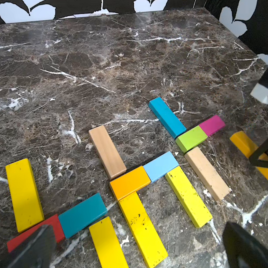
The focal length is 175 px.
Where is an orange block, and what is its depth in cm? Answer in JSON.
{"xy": [130, 182], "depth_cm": 27.3}
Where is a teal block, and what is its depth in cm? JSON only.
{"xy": [82, 214], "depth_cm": 23.9}
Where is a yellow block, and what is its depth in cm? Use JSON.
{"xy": [25, 193], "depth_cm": 23.9}
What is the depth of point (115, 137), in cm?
32.6
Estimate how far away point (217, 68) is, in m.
0.500
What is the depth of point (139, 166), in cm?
30.7
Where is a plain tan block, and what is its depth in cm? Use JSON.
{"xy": [107, 151], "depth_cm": 29.4}
